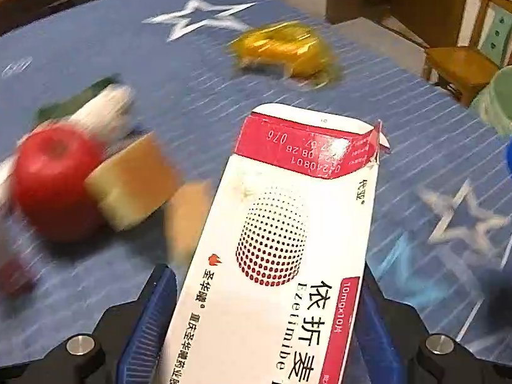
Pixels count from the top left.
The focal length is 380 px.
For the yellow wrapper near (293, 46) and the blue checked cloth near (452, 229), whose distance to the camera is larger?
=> yellow wrapper
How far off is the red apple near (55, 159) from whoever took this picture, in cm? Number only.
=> 21.0
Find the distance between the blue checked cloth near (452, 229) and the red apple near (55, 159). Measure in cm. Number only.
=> 26.2
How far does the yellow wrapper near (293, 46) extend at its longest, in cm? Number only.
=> 9.6
